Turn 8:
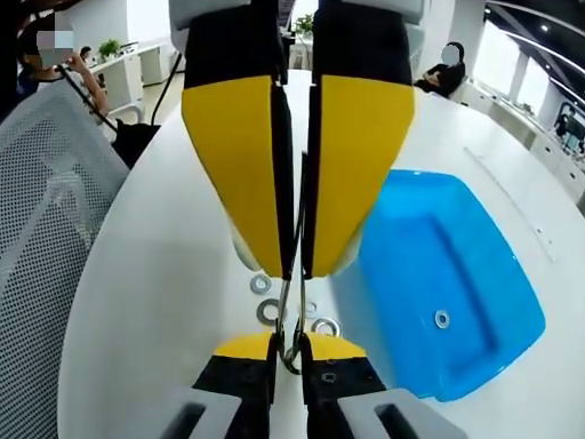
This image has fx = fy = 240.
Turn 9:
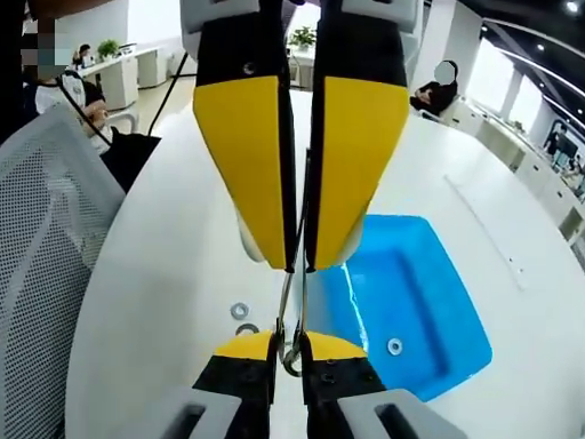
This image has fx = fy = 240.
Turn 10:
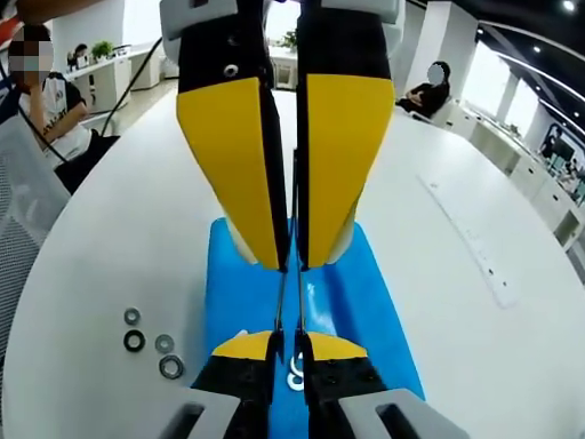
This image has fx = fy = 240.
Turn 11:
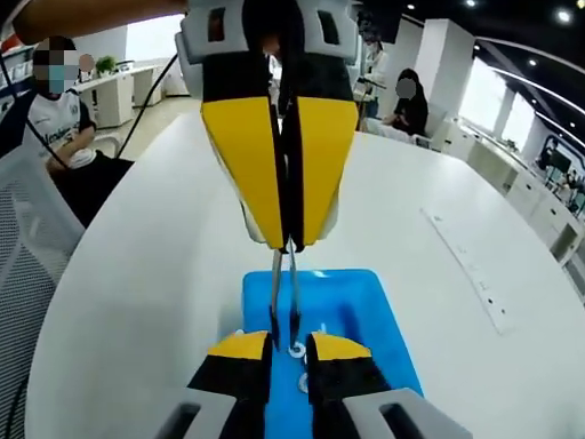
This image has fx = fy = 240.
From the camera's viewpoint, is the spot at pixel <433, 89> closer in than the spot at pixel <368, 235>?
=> No
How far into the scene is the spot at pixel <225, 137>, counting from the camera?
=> 65 millimeters
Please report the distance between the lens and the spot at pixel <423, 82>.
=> 3152 millimeters
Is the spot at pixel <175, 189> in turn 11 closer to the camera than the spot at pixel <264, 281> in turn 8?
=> No
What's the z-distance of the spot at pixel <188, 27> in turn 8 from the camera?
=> 42 millimeters
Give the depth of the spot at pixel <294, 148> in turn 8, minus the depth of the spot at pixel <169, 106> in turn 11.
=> -2937 millimeters
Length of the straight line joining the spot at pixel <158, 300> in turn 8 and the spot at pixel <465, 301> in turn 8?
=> 240 millimeters
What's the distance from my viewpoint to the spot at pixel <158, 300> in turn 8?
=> 144 millimeters
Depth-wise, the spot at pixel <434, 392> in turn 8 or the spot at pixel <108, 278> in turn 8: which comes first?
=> The spot at pixel <434, 392> in turn 8
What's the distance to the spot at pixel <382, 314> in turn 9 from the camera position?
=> 200 millimeters
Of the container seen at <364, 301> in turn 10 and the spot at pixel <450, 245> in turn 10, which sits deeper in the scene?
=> The spot at pixel <450, 245> in turn 10
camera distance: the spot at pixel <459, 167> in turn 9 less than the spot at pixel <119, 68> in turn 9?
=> Yes
